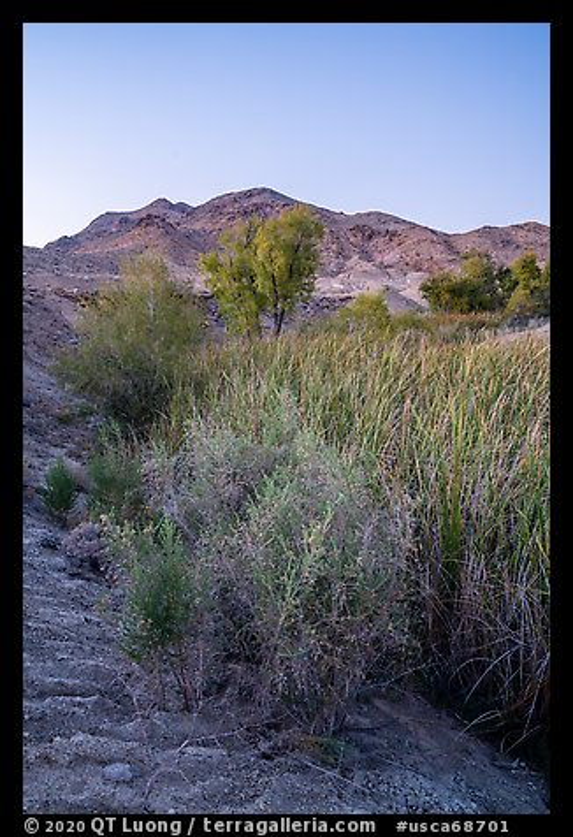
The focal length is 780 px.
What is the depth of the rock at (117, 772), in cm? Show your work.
Edges: (102, 772), (133, 772)
Real size ≈ 11.9 cm
Size in the image = 133 − 102 = 31 px
Distance = focal length × real size ÷ size in the image = 780 × 11.9 ÷ 31 = 299.4 cm
